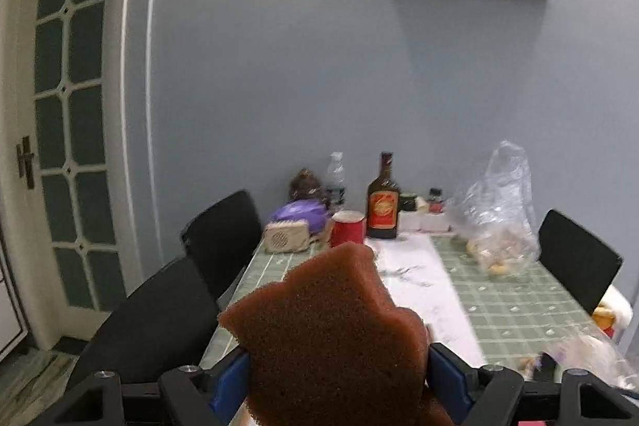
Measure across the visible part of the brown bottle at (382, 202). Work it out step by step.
Real size ≈ 24.4 cm
Edge pixels: (381, 238), (385, 152)
Size in the image = √((385 − 381)² + (238 − 152)²) = 86 px
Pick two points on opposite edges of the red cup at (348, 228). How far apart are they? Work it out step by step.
Real size ≈ 8.5 cm
Edge pixels: (331, 228), (365, 228)
Size in the image = 365 − 331 = 34 px
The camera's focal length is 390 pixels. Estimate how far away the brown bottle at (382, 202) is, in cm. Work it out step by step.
Depth = focal length × real size / size in the image = 390 × 24.4 / 86 = 110.7 cm
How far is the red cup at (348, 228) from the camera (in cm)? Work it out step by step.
Depth = focal length × real size / size in the image = 390 × 8.5 / 34 = 97.5 cm
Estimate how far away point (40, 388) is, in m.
1.32
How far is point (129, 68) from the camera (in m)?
1.05
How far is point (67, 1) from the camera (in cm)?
102.0
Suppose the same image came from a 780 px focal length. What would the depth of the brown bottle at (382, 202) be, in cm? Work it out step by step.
Depth = focal length × real size / size in the image = 780 × 24.4 / 86 = 221.3 cm
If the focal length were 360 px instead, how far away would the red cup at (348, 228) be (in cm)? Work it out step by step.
Depth = focal length × real size / size in the image = 360 × 8.5 / 34 = 90.0 cm
